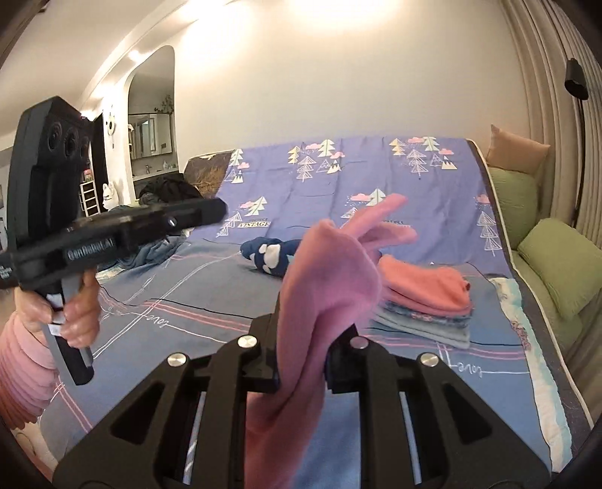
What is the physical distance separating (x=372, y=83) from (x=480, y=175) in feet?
2.619

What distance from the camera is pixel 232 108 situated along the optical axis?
1460 millimetres

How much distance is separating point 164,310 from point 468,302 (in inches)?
24.22

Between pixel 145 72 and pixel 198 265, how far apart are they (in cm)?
326.7

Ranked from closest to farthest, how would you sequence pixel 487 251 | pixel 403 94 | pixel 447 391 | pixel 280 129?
pixel 447 391, pixel 487 251, pixel 403 94, pixel 280 129

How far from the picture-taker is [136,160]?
2.827m

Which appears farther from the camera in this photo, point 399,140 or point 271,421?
point 399,140

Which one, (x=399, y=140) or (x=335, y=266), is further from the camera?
(x=399, y=140)

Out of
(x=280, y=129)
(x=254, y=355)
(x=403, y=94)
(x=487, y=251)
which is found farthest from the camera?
(x=280, y=129)

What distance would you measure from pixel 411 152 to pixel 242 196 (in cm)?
95.2

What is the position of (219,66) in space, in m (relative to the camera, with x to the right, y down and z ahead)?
(-0.658, -1.370, 1.370)

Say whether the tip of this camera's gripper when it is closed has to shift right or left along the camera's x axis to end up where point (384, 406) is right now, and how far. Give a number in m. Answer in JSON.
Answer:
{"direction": "right", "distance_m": 0.022}

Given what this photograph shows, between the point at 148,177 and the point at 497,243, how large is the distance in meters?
3.877

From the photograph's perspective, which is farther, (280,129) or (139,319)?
(280,129)

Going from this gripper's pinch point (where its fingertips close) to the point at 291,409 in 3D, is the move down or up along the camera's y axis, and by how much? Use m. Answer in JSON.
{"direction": "down", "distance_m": 0.035}

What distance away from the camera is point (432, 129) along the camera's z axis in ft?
3.470

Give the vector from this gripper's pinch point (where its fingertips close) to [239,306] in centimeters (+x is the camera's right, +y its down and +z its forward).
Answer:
(-13.3, 10.7, 33.0)

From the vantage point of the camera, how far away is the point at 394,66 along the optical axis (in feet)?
3.294

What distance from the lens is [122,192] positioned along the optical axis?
2.435 m

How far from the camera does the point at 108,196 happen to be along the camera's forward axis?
232.9cm

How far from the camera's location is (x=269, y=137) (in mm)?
1430

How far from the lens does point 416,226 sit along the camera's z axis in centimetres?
83.9

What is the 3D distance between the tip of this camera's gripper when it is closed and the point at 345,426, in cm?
21.5

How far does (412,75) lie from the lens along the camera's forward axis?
0.983 metres

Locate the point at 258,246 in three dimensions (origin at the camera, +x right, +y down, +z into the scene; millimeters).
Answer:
(-121, 23, 640)

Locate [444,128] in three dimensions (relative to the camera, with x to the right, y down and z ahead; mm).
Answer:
(816, -625, 1024)

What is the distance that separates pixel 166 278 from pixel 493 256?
1.211 metres
